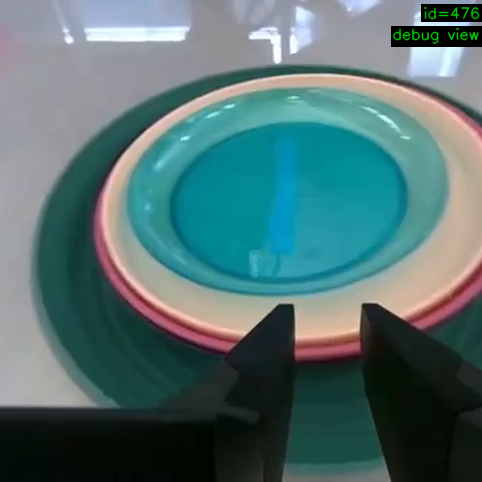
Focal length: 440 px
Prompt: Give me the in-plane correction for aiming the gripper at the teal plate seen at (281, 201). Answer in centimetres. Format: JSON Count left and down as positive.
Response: {"left_cm": 1.2, "down_cm": -0.2}

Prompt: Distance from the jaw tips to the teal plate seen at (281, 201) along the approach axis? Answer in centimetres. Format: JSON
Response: {"value_cm": 11.6}

